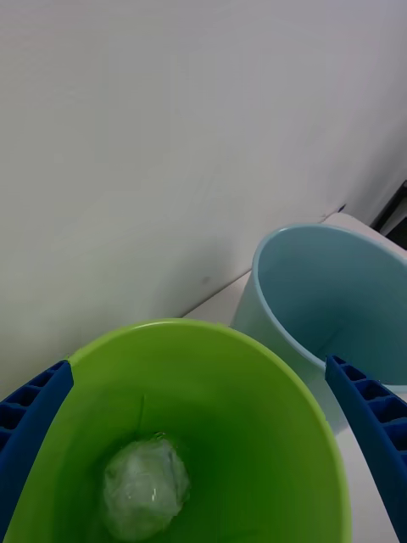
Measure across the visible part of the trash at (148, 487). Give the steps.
Actual size ≈ 7.6 cm
Opposite edges: (103, 501), (188, 475)
Size in the image = √((188 − 103)² + (501 − 475)²) = 89 px
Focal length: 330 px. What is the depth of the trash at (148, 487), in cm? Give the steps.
Distance from the camera = focal length × actual size / size in the image = 330 × 7.6 / 89 = 28.2 cm
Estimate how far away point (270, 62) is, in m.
0.294
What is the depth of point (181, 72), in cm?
23.6
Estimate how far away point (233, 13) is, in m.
0.235
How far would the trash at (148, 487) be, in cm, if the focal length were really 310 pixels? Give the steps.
Distance from the camera = focal length × actual size / size in the image = 310 × 7.6 / 89 = 26.5 cm
